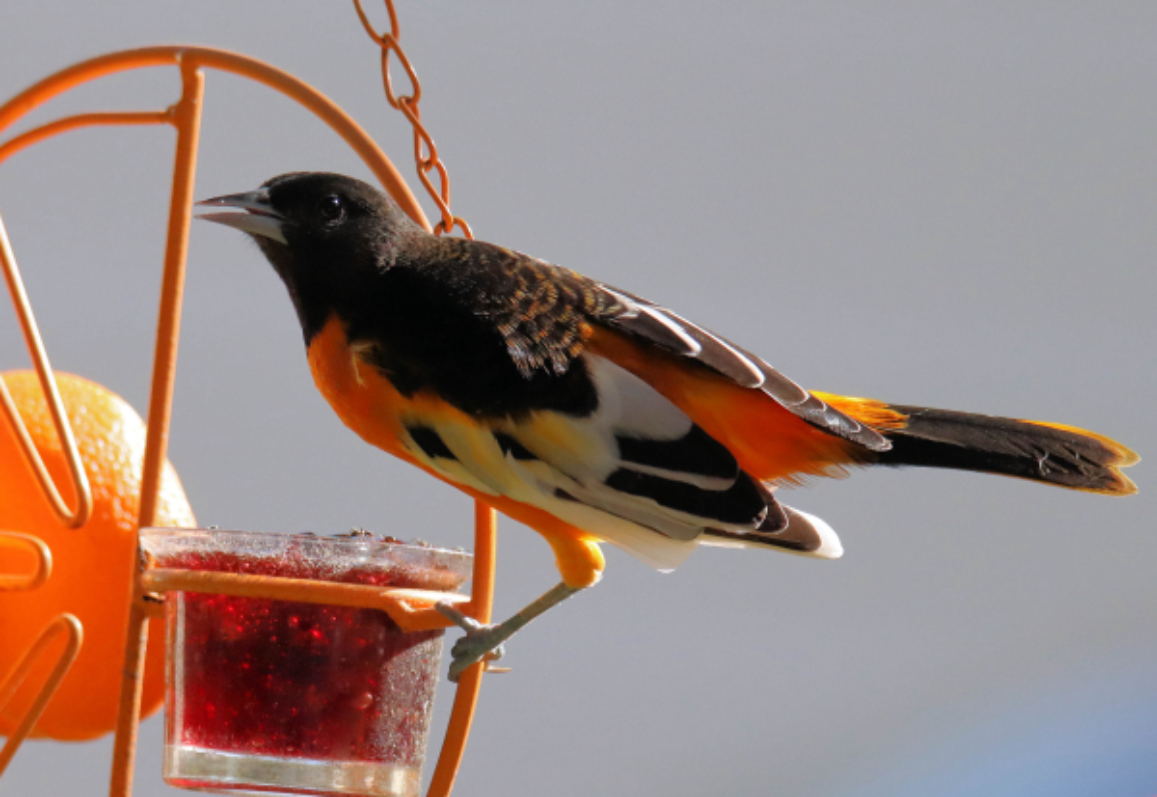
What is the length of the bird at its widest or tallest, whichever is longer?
Roughly 7.3 inches.
